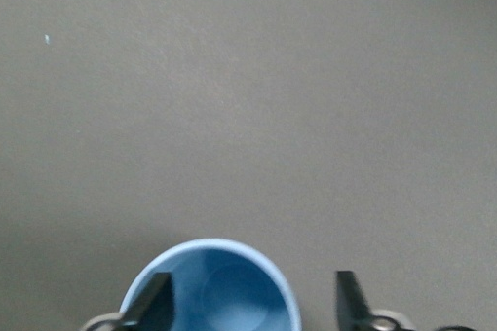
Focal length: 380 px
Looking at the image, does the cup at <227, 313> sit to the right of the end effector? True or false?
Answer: False.
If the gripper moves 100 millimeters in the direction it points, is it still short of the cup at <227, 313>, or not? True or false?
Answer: False.
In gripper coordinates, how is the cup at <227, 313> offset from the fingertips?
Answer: Left: 22 millimeters, down: 42 millimeters and forward: 73 millimeters.
